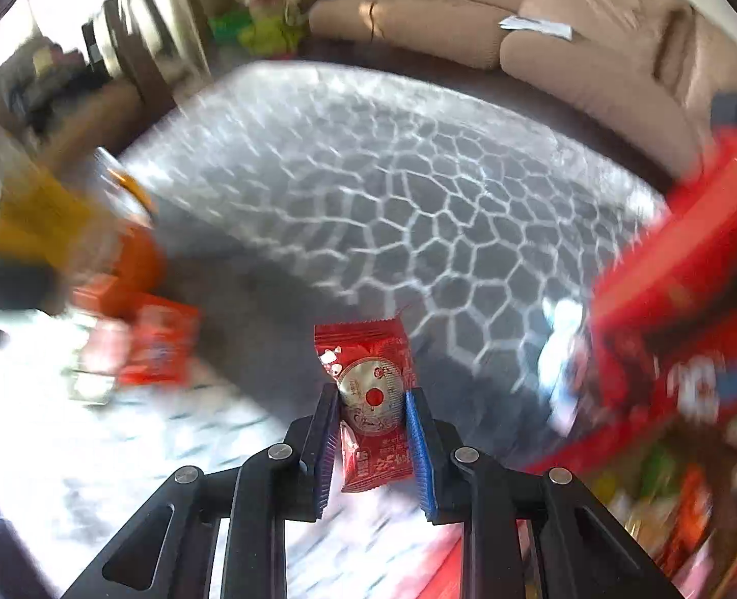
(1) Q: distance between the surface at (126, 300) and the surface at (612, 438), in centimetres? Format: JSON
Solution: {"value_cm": 37.4}
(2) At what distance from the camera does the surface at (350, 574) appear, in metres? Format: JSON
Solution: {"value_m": 0.135}
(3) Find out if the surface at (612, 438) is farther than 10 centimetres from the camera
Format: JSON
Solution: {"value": true}
